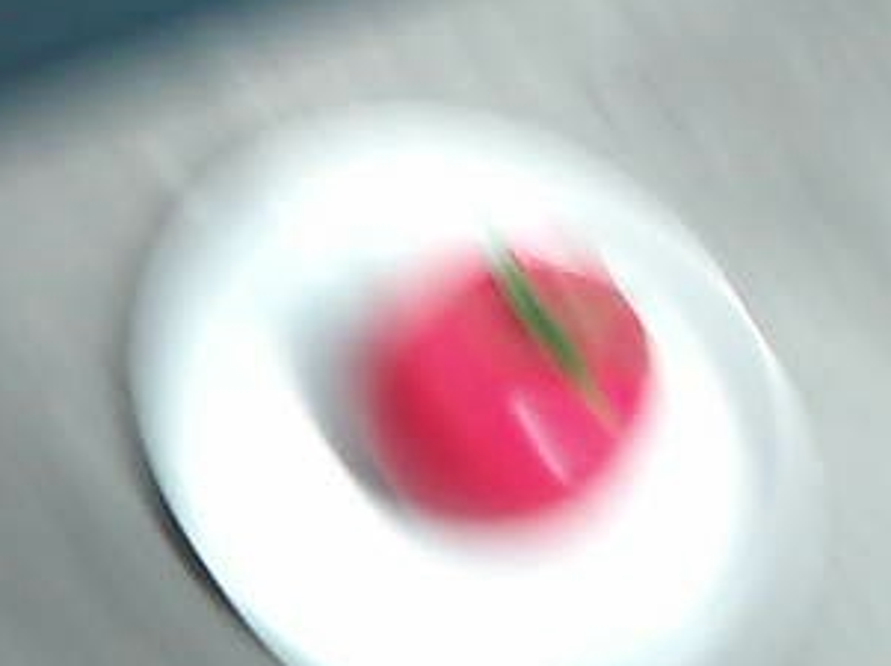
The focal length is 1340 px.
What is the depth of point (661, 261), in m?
0.413
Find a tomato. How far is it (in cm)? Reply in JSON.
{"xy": [507, 362], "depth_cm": 33.0}
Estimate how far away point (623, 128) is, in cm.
44.5
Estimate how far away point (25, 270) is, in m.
0.350
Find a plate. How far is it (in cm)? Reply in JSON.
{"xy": [572, 643], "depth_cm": 36.5}
